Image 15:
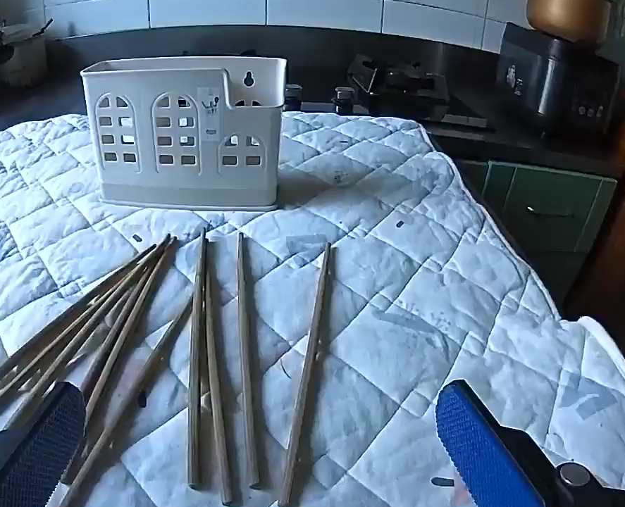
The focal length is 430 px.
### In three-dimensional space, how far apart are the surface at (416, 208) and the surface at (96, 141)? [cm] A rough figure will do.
It comes to 35cm.

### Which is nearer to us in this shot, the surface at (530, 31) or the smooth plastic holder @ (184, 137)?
The smooth plastic holder @ (184, 137).

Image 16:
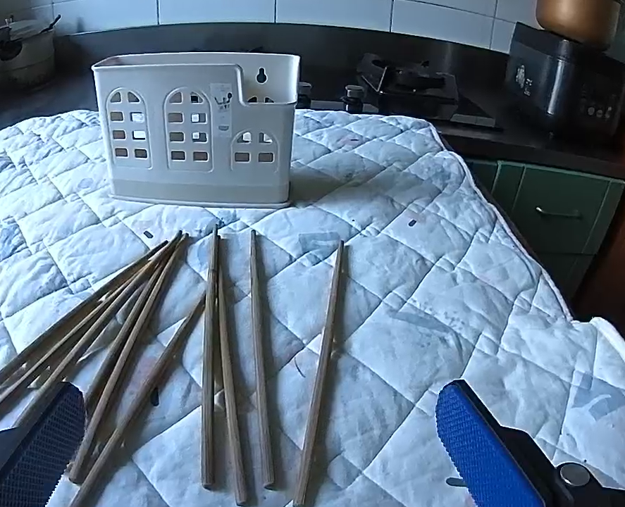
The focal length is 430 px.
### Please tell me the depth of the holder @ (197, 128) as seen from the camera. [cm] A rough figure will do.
38cm.

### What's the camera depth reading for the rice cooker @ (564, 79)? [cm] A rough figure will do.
Roughly 80cm.

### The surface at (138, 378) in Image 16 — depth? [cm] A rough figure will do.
It's roughly 25cm from the lens.

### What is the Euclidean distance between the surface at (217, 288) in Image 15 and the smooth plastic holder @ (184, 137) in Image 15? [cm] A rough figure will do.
Around 15cm.

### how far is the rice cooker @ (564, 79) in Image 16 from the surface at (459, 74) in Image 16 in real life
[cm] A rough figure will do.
I get 44cm.

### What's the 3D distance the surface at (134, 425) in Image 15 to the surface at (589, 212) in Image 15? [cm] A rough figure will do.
Around 105cm.

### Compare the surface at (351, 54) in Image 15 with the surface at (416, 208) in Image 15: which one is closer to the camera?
The surface at (416, 208) in Image 15 is closer to the camera.

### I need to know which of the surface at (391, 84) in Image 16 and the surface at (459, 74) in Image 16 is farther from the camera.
The surface at (459, 74) in Image 16 is the farther one.

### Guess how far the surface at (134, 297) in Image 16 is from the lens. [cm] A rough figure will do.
It's roughly 31cm from the lens.

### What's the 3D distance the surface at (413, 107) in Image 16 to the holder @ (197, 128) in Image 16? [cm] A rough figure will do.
My estimate is 63cm.

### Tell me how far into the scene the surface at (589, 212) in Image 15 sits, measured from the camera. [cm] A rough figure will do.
The camera is 90cm from the surface at (589, 212) in Image 15.

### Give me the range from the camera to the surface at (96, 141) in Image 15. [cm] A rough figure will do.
About 39cm.

